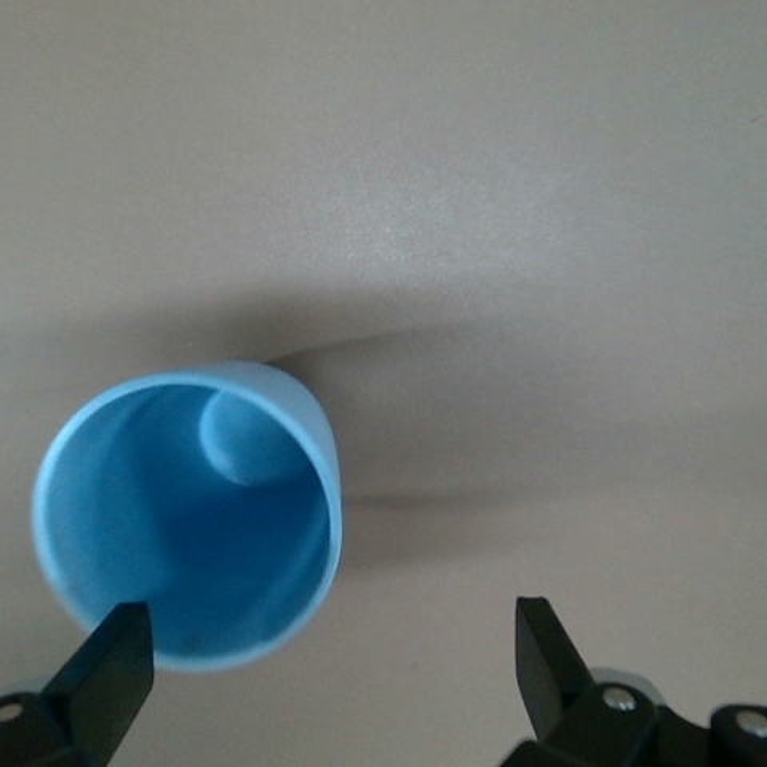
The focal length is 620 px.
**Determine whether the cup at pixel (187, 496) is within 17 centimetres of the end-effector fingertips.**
yes

